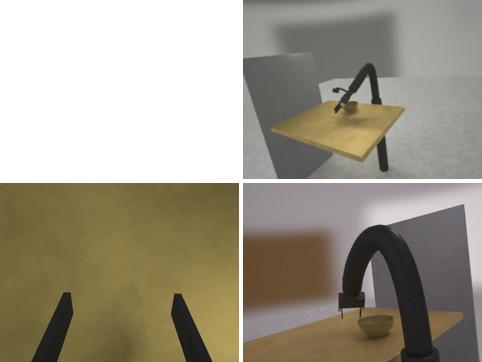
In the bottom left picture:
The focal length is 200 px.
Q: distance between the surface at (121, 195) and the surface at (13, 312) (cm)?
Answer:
I get 16.4 cm.
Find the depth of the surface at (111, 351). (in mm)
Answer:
Around 164 mm.
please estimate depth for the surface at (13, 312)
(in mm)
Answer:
Roughly 182 mm.
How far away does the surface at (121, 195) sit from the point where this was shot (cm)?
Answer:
The camera is 22.3 cm from the surface at (121, 195).
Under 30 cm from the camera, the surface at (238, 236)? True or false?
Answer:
True.
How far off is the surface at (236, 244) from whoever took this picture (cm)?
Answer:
It's about 19.1 cm away.
